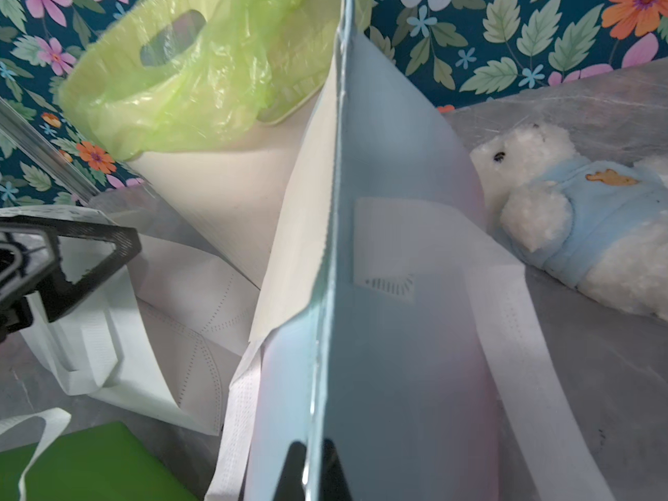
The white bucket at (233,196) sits 26.4 cm from the camera.
